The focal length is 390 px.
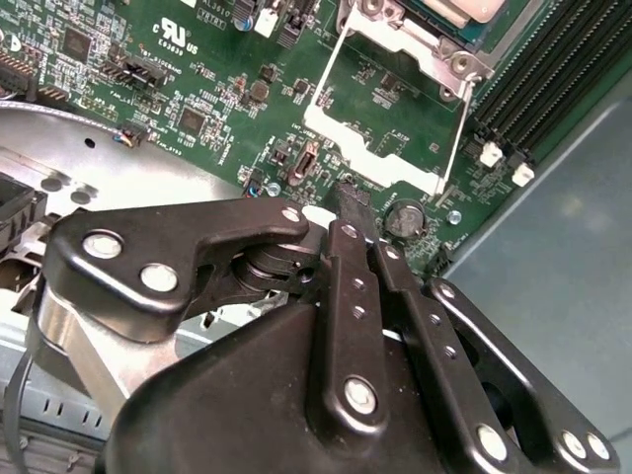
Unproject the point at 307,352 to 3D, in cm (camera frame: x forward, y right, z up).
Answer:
(7.7, -0.1, -2.3)

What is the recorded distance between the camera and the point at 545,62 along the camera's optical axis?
170 millimetres

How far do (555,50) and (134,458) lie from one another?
204mm

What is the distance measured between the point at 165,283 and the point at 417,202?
167 mm

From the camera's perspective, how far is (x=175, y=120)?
194 millimetres

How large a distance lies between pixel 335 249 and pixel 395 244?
0.422ft

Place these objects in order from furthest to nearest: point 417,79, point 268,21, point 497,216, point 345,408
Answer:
point 497,216, point 417,79, point 268,21, point 345,408

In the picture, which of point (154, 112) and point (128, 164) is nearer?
point (154, 112)

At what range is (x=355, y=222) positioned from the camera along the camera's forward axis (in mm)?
141

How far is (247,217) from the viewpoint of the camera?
0.104 meters

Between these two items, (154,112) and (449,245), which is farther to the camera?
(449,245)

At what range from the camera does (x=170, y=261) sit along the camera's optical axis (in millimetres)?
76

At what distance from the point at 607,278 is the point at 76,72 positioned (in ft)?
0.796

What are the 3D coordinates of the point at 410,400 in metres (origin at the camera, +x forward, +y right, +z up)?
(0.078, 0.019, -0.033)

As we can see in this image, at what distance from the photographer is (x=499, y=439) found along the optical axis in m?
0.068

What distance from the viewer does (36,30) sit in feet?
0.567

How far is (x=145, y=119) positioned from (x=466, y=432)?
0.629ft

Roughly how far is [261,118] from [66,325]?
0.143m

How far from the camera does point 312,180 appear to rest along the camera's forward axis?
209mm

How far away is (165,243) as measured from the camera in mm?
80

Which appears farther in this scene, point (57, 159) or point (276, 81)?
point (57, 159)

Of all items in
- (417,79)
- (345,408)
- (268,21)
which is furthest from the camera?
(417,79)

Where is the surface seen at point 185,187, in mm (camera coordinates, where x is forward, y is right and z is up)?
(230, -77, 28)
